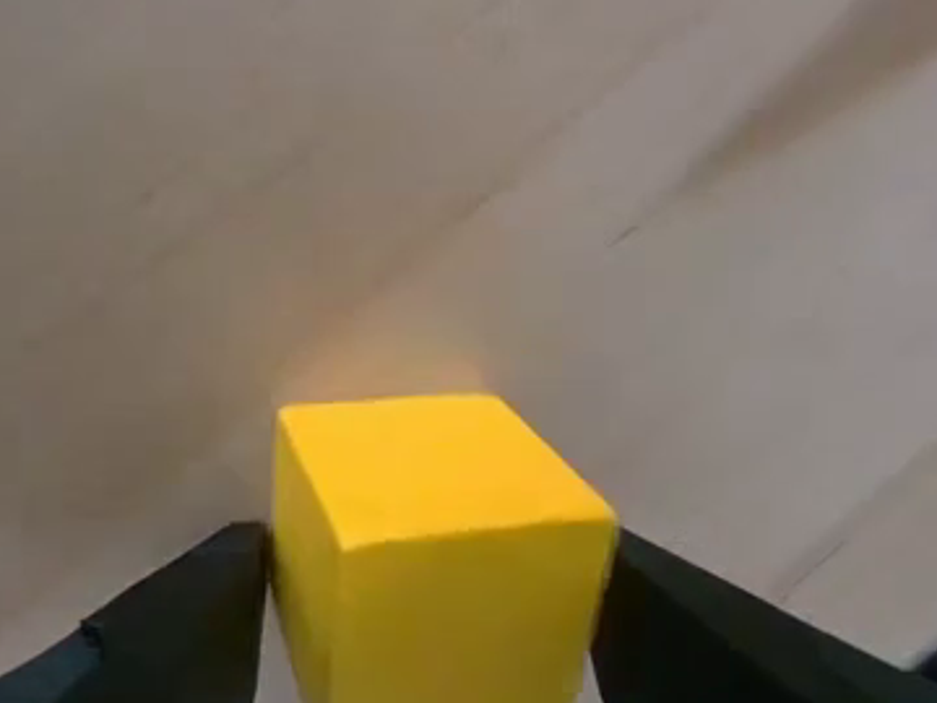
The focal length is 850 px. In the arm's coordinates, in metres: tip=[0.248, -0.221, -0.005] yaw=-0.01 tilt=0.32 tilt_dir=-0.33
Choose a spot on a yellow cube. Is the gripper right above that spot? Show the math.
Yellow cube: pixel (443, 529)
Where the gripper would land: (437, 566)
Offset right in the picture ~ -0.009 m
Offset up in the picture ~ 0.020 m
Picture right, in the arm's axes = (cos(yaw), sin(yaw)) = (cos(-0.01), sin(-0.01)) = (1.000, -0.010)
Picture up, in the arm's axes = (-sin(yaw), cos(yaw)) = (0.010, 1.000)
Move = offset right * picture right + offset up * picture up = -0.009 * (1.000, -0.010) + 0.020 * (0.010, 1.000) = (-0.009, 0.020) m
Target = tip + move = (0.248, -0.221) + (-0.009, 0.020) = (0.239, -0.201) m
Distance to move = sqrt((-0.009)**2 + 0.020**2) = 0.022 m
Lined up (within 0.02 m)? 0.022 >= 0.02, so no
